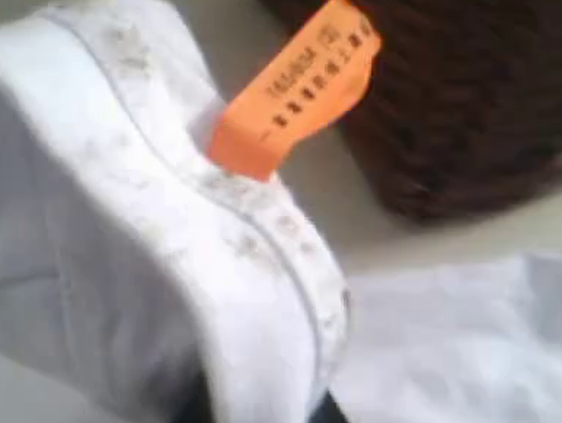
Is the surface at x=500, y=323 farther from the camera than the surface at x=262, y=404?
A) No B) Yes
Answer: B)
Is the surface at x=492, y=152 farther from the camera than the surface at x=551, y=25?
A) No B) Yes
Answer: B)
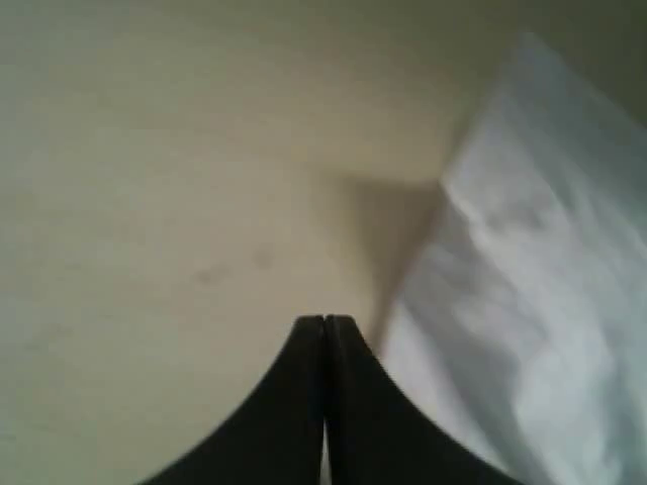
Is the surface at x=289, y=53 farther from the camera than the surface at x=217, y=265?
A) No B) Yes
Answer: B)
